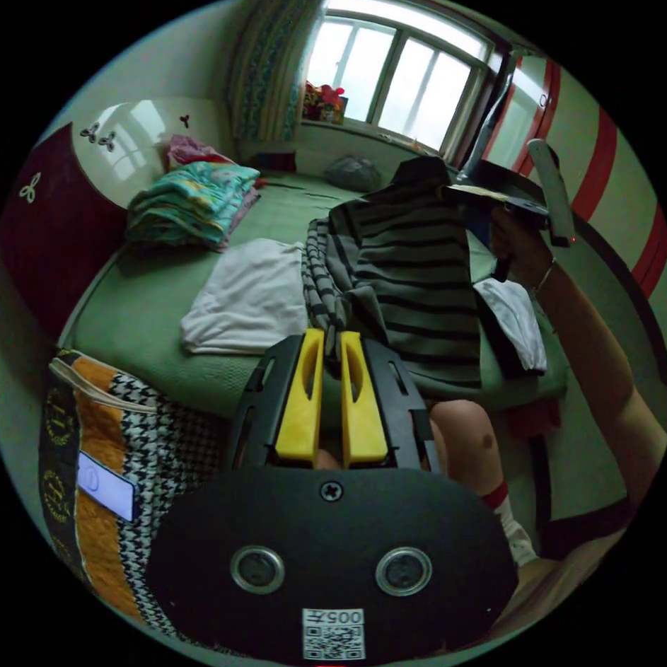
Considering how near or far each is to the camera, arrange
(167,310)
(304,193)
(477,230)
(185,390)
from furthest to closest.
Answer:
1. (477,230)
2. (304,193)
3. (167,310)
4. (185,390)

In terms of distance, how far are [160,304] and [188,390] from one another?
0.29 meters

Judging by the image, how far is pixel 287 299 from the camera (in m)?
0.56

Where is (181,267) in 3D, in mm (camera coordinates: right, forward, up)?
(-535, 560, 240)

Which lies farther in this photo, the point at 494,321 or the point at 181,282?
the point at 494,321

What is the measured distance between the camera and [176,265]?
0.56 metres

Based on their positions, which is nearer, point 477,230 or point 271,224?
point 271,224

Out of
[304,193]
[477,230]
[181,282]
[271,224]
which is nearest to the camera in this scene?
[181,282]

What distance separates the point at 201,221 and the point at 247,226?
0.853 feet

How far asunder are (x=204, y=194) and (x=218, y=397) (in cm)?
70.6

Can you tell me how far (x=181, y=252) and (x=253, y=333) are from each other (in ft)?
1.68

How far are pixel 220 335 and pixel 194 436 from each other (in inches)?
12.85

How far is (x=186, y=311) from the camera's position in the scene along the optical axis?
46.5 cm

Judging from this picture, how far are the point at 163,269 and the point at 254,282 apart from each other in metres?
0.39

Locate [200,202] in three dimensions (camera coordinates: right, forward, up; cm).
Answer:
(-46.8, 52.2, 46.6)

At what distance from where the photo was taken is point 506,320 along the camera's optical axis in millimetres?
584

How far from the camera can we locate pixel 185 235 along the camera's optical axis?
1.823 ft

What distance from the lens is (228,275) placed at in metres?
0.54

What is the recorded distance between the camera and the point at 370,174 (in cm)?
142.0

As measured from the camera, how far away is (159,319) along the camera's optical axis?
0.43m

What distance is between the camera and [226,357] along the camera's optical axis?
0.43m

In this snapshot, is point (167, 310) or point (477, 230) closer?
point (167, 310)

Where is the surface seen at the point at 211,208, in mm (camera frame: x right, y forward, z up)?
(-427, 546, 444)
